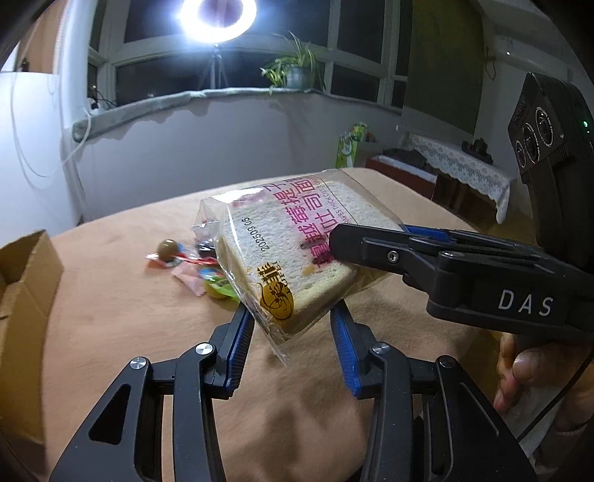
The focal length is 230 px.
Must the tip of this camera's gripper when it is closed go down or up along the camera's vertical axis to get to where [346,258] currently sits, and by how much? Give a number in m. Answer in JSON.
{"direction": "up", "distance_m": 0.030}

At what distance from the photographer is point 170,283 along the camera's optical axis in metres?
0.210

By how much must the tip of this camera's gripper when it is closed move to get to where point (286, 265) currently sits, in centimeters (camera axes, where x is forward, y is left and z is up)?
(-3.1, 0.2, 2.7)

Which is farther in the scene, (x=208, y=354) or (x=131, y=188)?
(x=131, y=188)

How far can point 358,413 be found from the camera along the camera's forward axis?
0.408 feet

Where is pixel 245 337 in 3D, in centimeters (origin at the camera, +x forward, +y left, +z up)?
(9.0, 2.0, -3.8)

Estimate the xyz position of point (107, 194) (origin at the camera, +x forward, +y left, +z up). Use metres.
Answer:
(0.575, 0.630, 0.180)

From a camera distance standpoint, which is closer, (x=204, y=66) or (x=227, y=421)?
(x=227, y=421)

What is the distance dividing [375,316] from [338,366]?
0.206 feet

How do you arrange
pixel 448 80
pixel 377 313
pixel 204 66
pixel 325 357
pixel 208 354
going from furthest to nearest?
pixel 448 80 > pixel 204 66 > pixel 377 313 > pixel 325 357 > pixel 208 354

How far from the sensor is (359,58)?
1398 millimetres

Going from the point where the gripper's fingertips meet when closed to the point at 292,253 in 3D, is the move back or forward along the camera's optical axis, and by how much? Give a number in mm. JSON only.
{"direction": "back", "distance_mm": 26}

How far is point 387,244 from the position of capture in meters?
0.086

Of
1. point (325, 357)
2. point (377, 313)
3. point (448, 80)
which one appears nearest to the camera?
point (325, 357)

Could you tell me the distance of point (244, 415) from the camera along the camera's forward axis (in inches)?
4.74

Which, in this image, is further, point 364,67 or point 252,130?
point 364,67

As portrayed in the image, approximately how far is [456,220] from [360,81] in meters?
1.883

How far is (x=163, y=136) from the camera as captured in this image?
1.940 ft

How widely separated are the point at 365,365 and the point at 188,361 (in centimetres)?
6.2

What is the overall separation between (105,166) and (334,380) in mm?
824

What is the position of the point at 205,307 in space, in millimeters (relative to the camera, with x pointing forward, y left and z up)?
(192, 78, -54)

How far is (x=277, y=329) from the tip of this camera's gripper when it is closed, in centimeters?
4.5

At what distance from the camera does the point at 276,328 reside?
0.280 feet

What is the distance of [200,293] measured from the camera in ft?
0.669

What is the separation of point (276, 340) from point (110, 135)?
79.0cm

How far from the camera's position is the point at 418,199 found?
16.22 inches

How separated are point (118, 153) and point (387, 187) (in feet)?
2.575
